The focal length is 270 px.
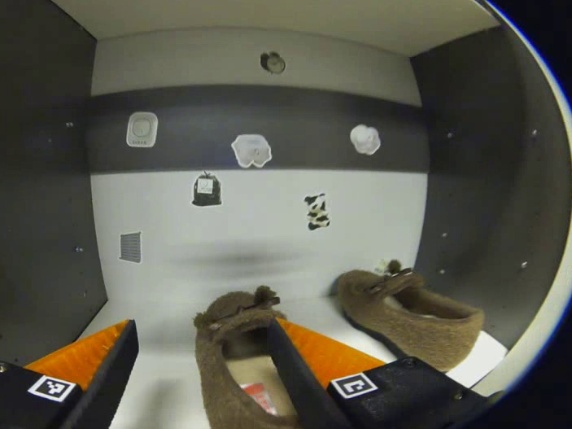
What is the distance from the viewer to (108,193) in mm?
262

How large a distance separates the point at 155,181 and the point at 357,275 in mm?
277

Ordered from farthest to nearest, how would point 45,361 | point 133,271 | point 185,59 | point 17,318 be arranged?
1. point 133,271
2. point 185,59
3. point 17,318
4. point 45,361

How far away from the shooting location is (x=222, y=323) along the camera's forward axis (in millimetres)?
183

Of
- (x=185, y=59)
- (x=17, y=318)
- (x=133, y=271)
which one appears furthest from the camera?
(x=133, y=271)

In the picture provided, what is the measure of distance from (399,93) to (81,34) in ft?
1.427

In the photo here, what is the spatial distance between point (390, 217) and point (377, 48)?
0.282m

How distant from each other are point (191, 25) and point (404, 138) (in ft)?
1.091

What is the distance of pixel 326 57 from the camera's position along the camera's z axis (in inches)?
11.31

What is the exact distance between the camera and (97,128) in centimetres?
23.8

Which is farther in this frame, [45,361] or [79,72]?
[79,72]

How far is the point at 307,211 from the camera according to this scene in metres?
0.330

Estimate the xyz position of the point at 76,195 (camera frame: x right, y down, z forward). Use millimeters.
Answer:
(-226, -24, 217)

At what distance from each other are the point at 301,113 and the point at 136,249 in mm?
285

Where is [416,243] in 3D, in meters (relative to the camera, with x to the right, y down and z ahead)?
(0.218, 0.052, 0.388)

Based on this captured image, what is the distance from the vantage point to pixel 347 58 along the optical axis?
294mm

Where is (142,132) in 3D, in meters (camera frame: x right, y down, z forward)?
(-0.161, -0.112, 0.256)

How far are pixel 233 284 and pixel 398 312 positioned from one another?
21.4 cm

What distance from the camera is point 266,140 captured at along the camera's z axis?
0.295 m

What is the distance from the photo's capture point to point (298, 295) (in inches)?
14.16

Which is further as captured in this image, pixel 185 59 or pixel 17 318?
pixel 185 59

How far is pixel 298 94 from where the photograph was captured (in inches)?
11.41
